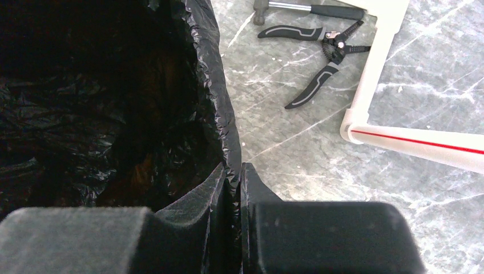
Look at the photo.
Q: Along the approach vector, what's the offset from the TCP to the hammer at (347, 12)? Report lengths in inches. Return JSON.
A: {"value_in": 12.0}
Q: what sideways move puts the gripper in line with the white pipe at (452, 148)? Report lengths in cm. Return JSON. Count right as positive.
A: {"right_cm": 15.1}
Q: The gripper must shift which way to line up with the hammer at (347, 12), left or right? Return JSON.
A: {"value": "right"}
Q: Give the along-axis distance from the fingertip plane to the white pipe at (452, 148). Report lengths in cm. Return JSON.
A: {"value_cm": 2.3}
